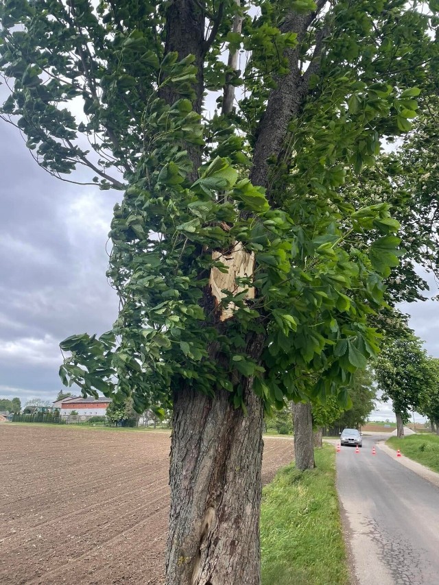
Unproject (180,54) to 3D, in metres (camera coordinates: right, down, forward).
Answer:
(-0.35, -2.14, 3.91)

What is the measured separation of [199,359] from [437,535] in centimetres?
800

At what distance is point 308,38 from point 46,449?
98.2ft

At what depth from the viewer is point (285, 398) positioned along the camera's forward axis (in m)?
3.90

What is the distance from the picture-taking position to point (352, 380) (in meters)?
3.10

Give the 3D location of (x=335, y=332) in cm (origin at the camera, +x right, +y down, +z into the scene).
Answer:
(81, 28, 304)

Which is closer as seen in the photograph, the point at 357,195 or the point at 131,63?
the point at 131,63

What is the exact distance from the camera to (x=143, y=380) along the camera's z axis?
2.80 m

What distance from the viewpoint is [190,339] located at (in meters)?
2.80

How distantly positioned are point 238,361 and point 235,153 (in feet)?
4.73

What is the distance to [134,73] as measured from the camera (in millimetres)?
3664

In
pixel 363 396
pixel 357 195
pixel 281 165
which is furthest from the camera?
pixel 363 396

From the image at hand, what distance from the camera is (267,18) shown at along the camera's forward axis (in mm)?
4102

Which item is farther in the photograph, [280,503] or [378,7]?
[280,503]

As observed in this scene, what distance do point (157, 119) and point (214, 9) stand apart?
1446mm

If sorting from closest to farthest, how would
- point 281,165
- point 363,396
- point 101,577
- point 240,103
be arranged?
point 281,165
point 240,103
point 101,577
point 363,396

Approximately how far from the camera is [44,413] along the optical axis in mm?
73688

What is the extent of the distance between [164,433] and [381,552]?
55.4 meters

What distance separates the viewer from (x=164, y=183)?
2.66 meters

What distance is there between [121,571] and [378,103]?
776 cm

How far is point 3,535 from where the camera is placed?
9.40 m

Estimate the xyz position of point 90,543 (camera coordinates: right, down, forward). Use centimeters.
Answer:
(-262, 511, 884)

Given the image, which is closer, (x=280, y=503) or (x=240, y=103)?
(x=240, y=103)
